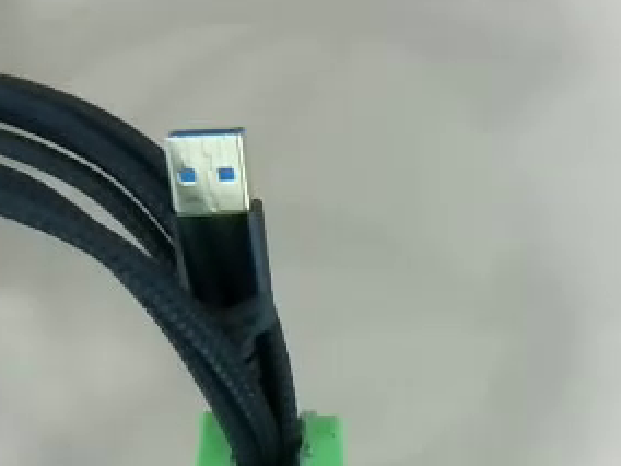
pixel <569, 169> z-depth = 7.8 inches
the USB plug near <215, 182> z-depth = 4.7 inches
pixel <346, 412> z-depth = 9.0 inches
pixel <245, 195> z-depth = 4.8 inches
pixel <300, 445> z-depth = 5.4 inches
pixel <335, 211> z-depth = 8.0 inches
